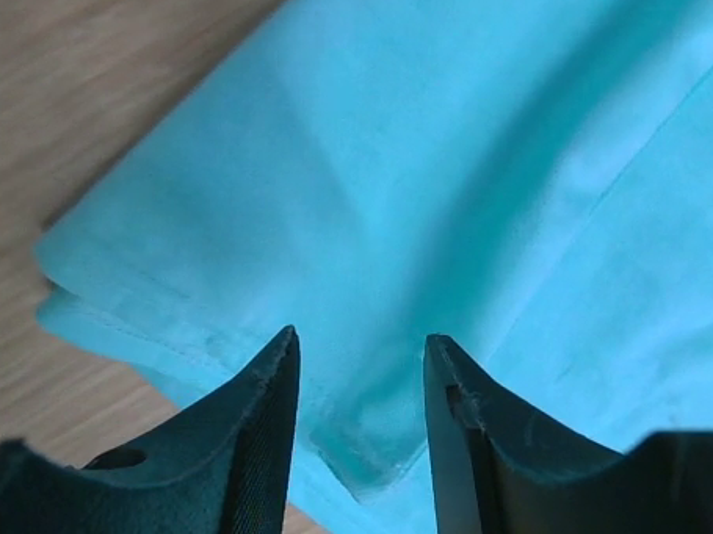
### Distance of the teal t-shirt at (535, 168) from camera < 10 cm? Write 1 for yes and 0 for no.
0

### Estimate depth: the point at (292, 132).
~17.5 cm.

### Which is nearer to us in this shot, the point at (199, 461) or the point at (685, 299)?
The point at (199, 461).

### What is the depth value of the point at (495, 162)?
~18.8 cm.

